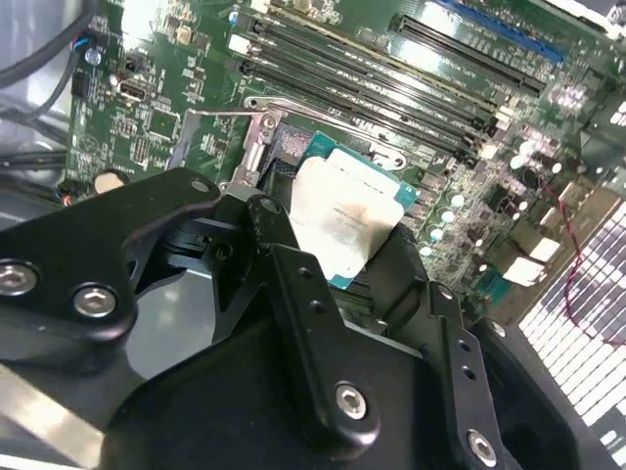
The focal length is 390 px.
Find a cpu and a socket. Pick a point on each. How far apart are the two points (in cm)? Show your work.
Cpu: pixel (344, 220), depth: about 14.4 cm
Socket: pixel (289, 145), depth: about 23.0 cm
Offset across the image: about 5.4 cm
Depth offset = 23.0 - 14.4 = 8.6 cm
Total distance = sqrt(offset across the image^2 + depth offset^2) = sqrt(5.4^2 + 8.6^2) = 10.2 cm
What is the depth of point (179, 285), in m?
0.255
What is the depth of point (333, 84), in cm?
21.6
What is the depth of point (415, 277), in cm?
12.6
